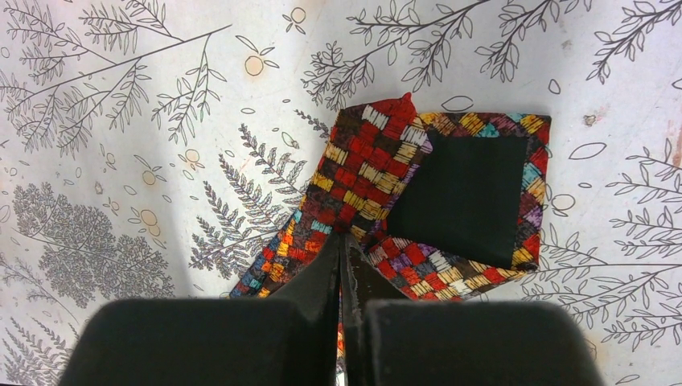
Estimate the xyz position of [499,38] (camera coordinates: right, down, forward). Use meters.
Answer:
(0.051, -0.052, 0.113)

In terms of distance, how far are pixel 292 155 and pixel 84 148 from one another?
5.07 inches

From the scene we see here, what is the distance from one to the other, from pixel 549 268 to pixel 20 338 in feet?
1.27

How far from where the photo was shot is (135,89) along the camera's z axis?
0.549ft

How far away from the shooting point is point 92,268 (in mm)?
223

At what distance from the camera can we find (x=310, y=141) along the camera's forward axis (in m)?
0.15

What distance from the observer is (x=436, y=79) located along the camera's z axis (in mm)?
123

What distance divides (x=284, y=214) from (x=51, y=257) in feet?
0.62

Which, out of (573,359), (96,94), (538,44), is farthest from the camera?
(96,94)

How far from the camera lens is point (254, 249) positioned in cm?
17.4

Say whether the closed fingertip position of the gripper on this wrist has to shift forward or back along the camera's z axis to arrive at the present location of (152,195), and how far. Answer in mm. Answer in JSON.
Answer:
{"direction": "forward", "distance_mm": 36}

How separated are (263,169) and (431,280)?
0.09m

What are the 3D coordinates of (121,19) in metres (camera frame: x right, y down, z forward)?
(-0.102, -0.081, 0.158)

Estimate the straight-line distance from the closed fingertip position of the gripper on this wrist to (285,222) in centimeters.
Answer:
3.0

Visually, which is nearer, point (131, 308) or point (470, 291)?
point (131, 308)

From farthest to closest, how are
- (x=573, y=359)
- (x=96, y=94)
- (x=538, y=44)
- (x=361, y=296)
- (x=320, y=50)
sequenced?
1. (x=96, y=94)
2. (x=320, y=50)
3. (x=538, y=44)
4. (x=361, y=296)
5. (x=573, y=359)

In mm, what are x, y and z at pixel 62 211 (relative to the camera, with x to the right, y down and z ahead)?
(-176, 9, 215)

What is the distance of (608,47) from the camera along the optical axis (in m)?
0.10

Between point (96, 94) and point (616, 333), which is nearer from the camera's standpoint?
point (616, 333)

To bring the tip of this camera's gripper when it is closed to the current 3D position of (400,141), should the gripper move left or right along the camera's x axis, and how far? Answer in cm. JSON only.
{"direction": "right", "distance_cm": 2.2}

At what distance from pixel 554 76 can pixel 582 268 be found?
0.229ft

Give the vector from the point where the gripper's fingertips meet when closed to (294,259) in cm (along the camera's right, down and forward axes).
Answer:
(-2.2, 1.0, 1.1)

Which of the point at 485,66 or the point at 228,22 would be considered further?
the point at 228,22

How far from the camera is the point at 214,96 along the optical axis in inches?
6.08

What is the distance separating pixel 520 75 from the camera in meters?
0.11

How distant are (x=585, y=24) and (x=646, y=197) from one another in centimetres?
5.9

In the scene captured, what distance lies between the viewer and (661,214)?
0.372ft
